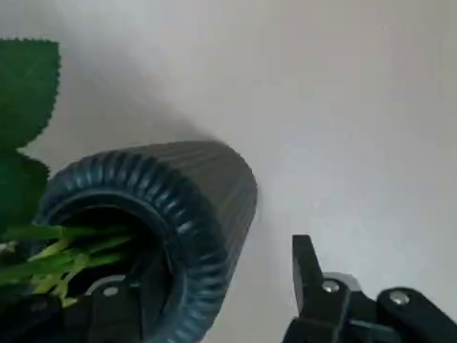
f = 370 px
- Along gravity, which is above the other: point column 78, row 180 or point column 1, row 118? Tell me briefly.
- Of point column 78, row 180 and point column 1, row 118, point column 1, row 118 is higher.
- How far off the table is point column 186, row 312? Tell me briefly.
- Relative to the table, the height of point column 186, row 312 is 20.8cm.
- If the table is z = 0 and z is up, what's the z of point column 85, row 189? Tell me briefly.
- Measured up from the table, point column 85, row 189 is at 19.7cm.
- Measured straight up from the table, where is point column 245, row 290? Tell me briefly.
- Relative to the table, the height of point column 245, row 290 is 0.0cm.
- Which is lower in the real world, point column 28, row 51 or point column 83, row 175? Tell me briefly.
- Of point column 28, row 51 and point column 83, row 175, point column 83, row 175 is lower.
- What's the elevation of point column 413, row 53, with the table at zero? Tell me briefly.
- Relative to the table, the height of point column 413, row 53 is 0.0cm.
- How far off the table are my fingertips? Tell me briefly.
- The fingertips are 19.8cm off the table.
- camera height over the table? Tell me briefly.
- The lens's height over the table is 35.6cm.
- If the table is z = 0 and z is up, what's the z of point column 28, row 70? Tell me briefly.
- Measured up from the table, point column 28, row 70 is at 24.4cm.
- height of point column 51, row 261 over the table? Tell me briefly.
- Measured up from the table, point column 51, row 261 is at 21.8cm.
